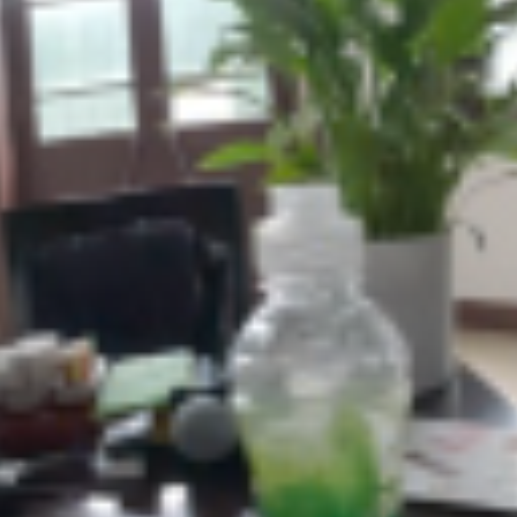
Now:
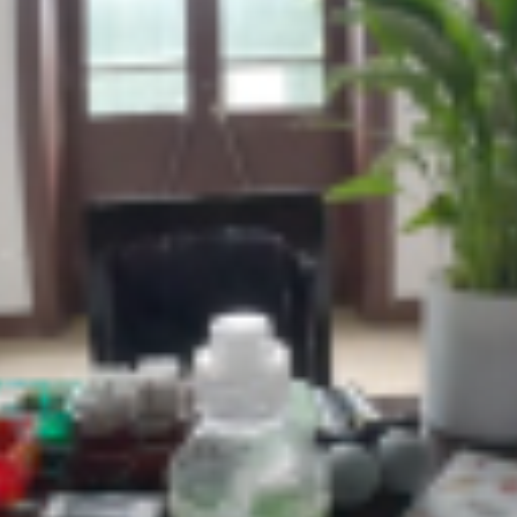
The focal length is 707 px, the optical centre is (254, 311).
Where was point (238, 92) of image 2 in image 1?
[184, 108]
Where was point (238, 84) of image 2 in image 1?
[184, 100]
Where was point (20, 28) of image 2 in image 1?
out of view
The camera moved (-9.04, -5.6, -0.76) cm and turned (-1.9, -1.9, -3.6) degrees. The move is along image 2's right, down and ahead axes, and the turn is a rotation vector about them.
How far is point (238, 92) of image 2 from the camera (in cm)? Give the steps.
Match in image 1: (184, 108)
Lens distortion: too large to triangulate
Depth: about 347.3 cm
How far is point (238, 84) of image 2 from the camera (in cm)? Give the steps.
Match in image 1: (184, 100)
Lens distortion: too large to triangulate
Depth: about 346.3 cm
